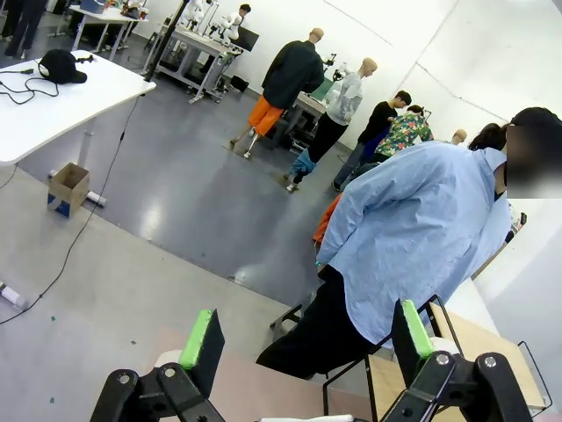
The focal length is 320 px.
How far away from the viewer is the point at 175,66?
4.35m

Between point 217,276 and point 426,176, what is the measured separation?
62.52 inches

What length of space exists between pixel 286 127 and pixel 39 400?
419.2 cm

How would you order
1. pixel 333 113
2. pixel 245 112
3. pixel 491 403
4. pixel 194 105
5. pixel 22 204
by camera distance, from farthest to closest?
pixel 245 112
pixel 194 105
pixel 333 113
pixel 22 204
pixel 491 403

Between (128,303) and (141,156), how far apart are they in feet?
4.97

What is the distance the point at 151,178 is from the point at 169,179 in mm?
162

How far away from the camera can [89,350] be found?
1177 mm

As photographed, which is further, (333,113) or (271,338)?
(333,113)

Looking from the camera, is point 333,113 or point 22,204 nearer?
point 22,204

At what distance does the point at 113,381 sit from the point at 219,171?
304.3 centimetres

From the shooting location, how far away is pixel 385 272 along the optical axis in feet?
2.61

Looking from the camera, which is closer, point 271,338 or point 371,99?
point 271,338

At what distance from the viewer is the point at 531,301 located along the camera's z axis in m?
1.79

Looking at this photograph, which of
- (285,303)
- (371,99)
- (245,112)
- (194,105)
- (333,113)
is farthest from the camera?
(371,99)

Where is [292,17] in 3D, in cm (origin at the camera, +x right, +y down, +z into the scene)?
(9.5, -378.0, 485.6)

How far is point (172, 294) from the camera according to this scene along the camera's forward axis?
5.551ft

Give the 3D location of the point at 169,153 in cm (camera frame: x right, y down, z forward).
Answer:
(-111.4, -69.1, 278.3)

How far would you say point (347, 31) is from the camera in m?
4.94

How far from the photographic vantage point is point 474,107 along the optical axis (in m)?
4.25

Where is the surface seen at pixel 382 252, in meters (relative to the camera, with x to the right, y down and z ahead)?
(0.246, 0.067, 0.793)

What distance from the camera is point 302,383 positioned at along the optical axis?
668 millimetres

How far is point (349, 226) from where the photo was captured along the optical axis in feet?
2.73

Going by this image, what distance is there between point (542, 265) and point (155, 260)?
249.9cm
